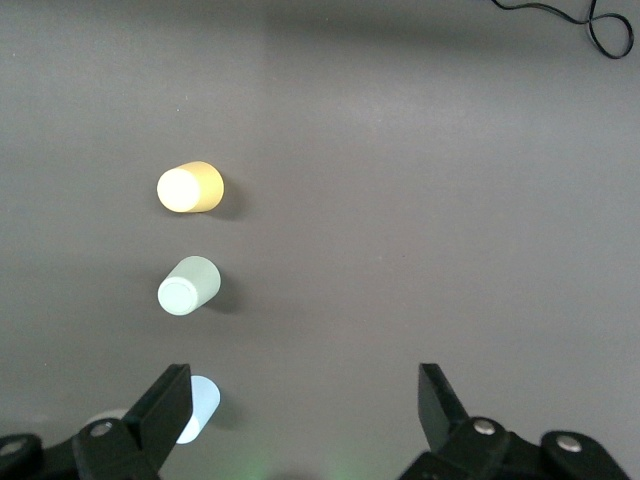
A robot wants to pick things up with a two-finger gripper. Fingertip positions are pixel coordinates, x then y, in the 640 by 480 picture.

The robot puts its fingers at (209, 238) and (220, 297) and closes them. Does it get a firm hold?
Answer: No

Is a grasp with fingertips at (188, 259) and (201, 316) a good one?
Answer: Yes

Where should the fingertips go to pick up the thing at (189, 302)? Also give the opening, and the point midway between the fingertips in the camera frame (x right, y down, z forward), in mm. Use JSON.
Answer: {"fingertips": [[167, 268], [208, 307]], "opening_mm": 81, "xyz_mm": [-192, 67, 551]}

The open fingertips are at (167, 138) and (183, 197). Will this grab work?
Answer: No

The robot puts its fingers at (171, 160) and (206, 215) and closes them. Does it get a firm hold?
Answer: Yes

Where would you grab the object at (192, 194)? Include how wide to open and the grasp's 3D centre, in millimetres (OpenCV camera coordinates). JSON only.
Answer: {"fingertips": [[181, 159], [196, 218]], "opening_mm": 79, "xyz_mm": [-177, -69, 512]}

